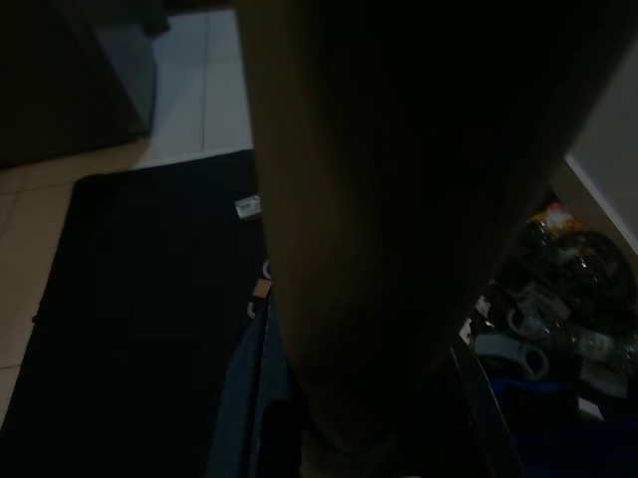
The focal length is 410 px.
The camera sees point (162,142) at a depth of 69.4 centimeters.
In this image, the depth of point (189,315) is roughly 48.6 centimeters.
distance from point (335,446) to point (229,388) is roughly 2.6 centimeters
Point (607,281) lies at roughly 43.9 centimeters from the camera.
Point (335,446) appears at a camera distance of 7.7 centimeters.
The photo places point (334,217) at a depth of 4.9 centimeters.
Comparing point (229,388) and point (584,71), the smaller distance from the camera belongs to point (584,71).
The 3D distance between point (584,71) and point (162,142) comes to 74.1 centimeters.
